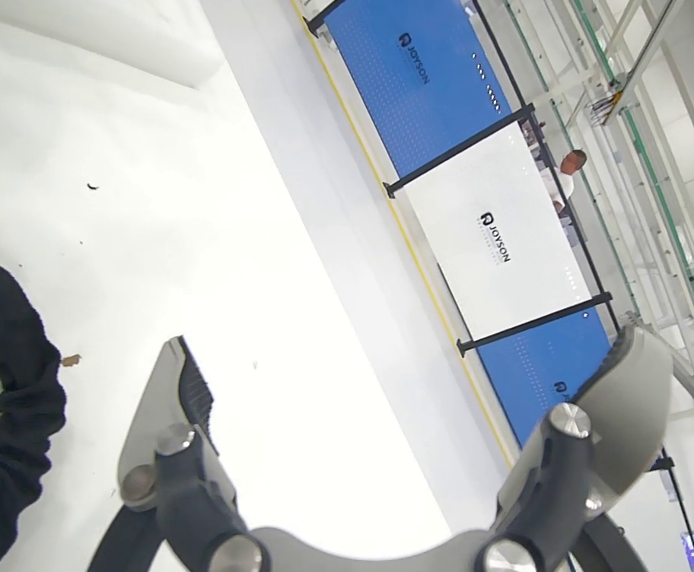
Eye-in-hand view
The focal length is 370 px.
Query: Let me know the depth of the spot at pixel (x=184, y=365).
A: 37.8 cm B: 70.4 cm C: 20.3 cm D: 10.9 cm
Result: D
Query: quick q: the spot at pixel (x=385, y=401) under 19 cm from the cam?
A: Yes B: No
Result: B
Query: Can you tell how far the spot at pixel (x=230, y=421) is from the camera?
A: 27.8 cm B: 15.4 cm
Result: A
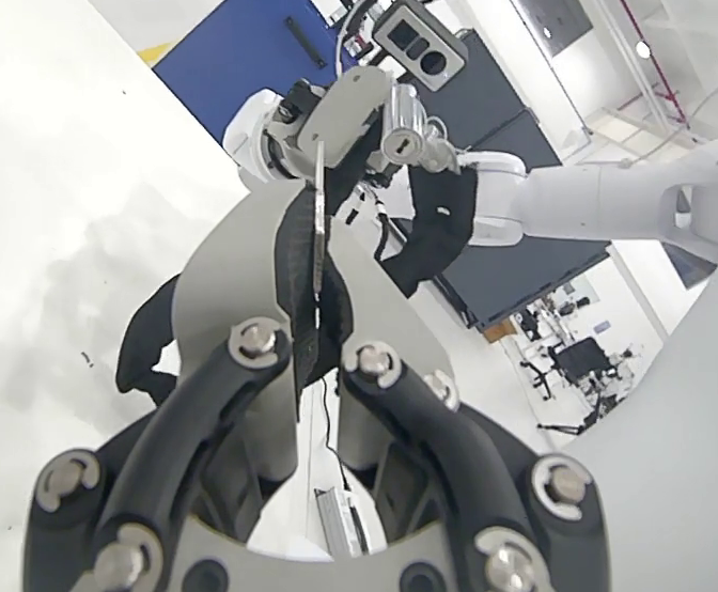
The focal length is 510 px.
Query: Let me know the depth of the spot at pixel (x=485, y=354).
A: 258.5 cm B: 64.3 cm C: 518.5 cm D: 128.9 cm
Result: C
Query: quick q: the spot at pixel (x=52, y=256) under 20 cm from the cam?
A: No B: Yes
Result: A
Query: Can you tell how far the spot at pixel (x=306, y=205) is from the camera?
A: 8.5 cm B: 12.5 cm
Result: B
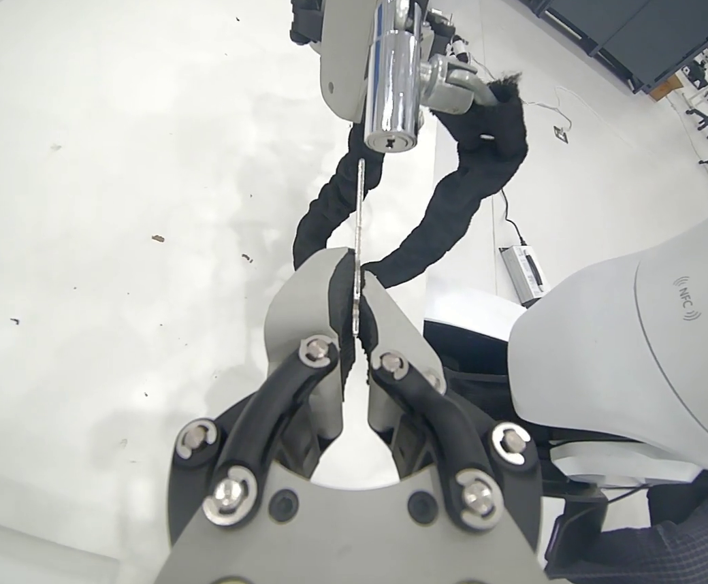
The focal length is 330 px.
Query: Let me know the depth of the lock at pixel (x=391, y=90).
A: 11.0 cm B: 5.3 cm C: 22.8 cm D: 2.5 cm
Result: A
Query: quick q: the spot at pixel (x=230, y=310) under 13 cm from the cam?
A: Yes B: No
Result: B
Query: Can you tell how far the spot at pixel (x=555, y=172) is from the camera?
A: 409.1 cm B: 197.8 cm C: 95.6 cm D: 846.2 cm
Result: B
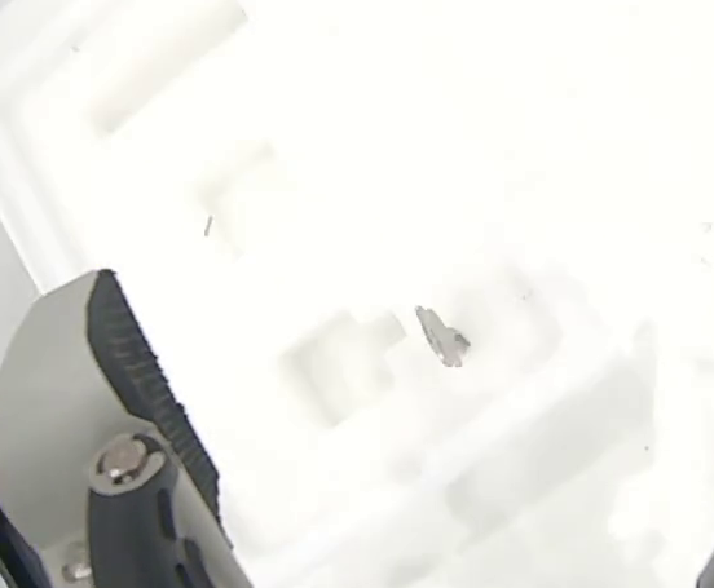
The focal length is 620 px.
Query: Let me know the depth of the white foam tray at pixel (x=193, y=116).
A: 31.2 cm B: 5.3 cm C: 9.5 cm D: 17.2 cm
Result: A
Query: quick q: the key at pixel (x=446, y=335) under 10 cm from the cam?
A: No B: Yes
Result: A
Query: Can you tell how far the spot at pixel (x=468, y=48) is from the camera?
A: 29.9 cm B: 13.7 cm C: 6.3 cm D: 2.9 cm
Result: A
